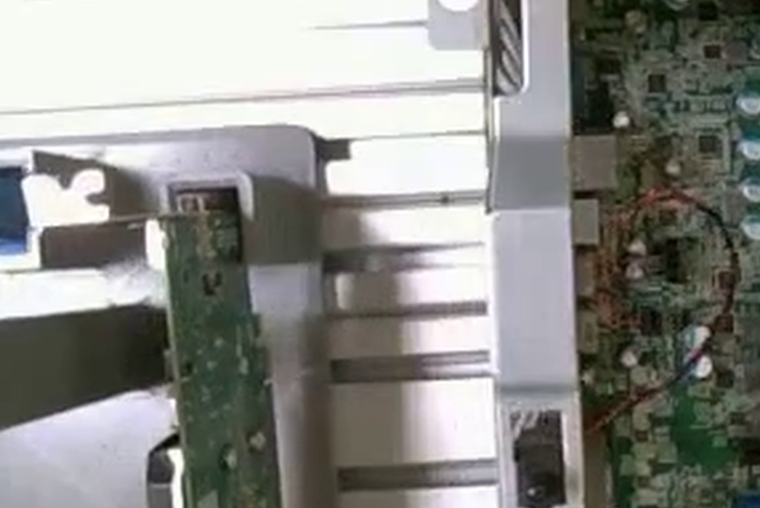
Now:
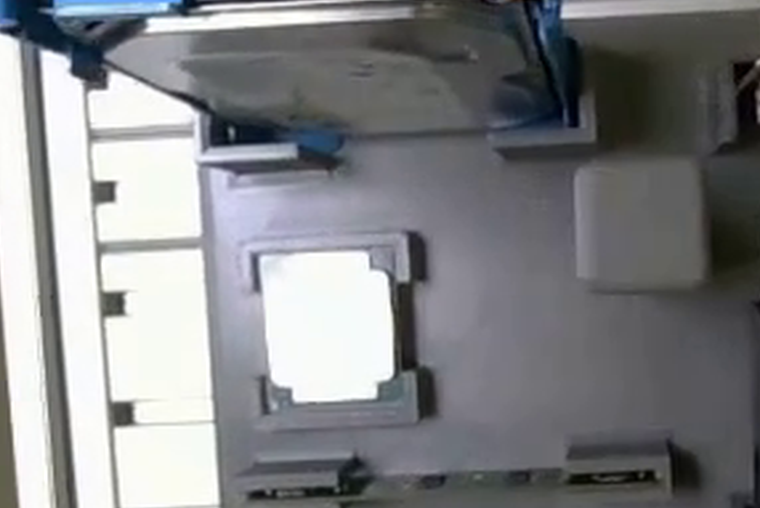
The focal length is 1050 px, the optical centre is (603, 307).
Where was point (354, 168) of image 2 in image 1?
out of view
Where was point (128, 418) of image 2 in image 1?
out of view
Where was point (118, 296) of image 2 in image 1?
out of view
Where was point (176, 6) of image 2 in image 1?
out of view
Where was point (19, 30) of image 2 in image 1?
out of view
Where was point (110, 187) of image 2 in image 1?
out of view
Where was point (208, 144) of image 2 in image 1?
out of view
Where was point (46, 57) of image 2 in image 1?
out of view
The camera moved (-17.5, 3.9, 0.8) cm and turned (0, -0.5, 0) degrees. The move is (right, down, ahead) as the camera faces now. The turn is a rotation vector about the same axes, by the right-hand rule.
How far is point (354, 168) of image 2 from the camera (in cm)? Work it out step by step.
Match in image 1: out of view, so can't triangulate
Depth: about 36.4 cm
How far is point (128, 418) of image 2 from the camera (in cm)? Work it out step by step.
Match in image 1: out of view, so can't triangulate
Depth: about 38.1 cm
